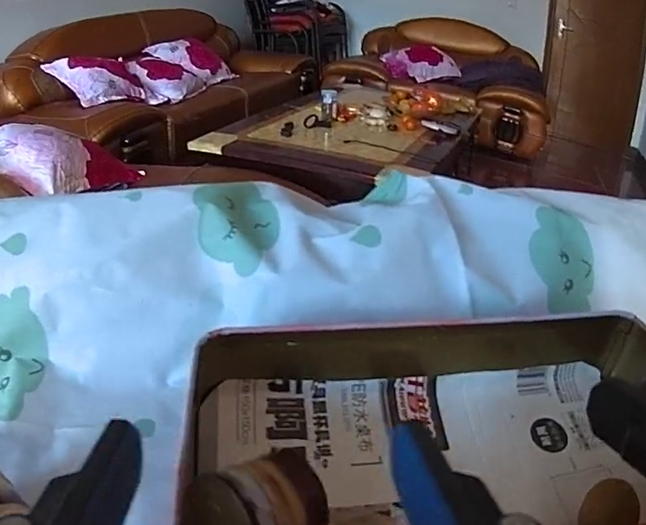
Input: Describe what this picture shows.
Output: A living room with brown sofas, pink-and-white cushions and a cluttered coffee table is seen beyond a white cloth with green smiling cloud shapes, on which sits an open box lined with printed cardboard, with dark gripper fingers at the bottom edge.
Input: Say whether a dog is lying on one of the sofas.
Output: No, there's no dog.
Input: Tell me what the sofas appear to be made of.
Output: The sofas appear to be made of brown leather or a leather-like material.
Input: please estimate depth for the metal tray at [196, 397]
(in inches)
Output: 6.2 in.
Input: What depth would a depth sensor at the camera report for the small jar at [258, 517]? (in inches)
Output: 5.0 in.
Input: Check the photo: how much farther is the point at [597, 94] than the point at [145, 90]? (in inches)
Output: 55.8 in.
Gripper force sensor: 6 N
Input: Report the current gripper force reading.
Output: The gripper force sensor reads 6 N.
Input: Depth estimate for the point at [418, 309], please. (in inches)
Output: 8.8 in.
